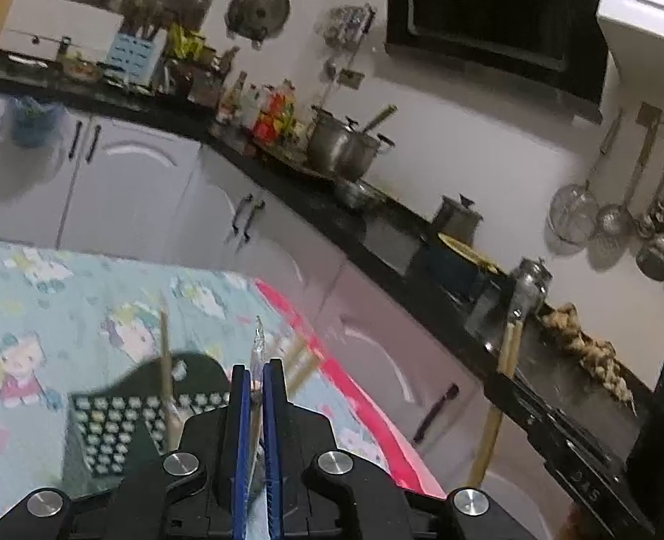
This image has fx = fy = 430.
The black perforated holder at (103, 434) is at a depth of 11.8 in.
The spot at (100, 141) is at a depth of 47.7 in.
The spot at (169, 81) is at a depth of 65.5 in.
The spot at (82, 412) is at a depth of 10.8 in.
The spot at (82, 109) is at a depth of 44.3 in.
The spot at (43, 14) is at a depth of 49.2 in.
